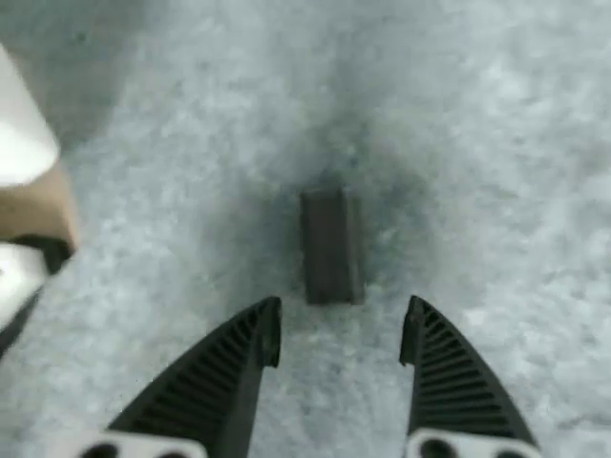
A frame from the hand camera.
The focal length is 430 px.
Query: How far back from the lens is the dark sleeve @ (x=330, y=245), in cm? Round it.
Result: 13 cm
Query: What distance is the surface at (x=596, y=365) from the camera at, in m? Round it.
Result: 0.14 m
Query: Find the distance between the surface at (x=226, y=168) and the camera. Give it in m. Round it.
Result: 0.14 m
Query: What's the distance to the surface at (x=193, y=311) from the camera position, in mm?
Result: 133 mm
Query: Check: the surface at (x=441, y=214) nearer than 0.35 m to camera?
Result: Yes
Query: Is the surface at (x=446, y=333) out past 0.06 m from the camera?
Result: Yes
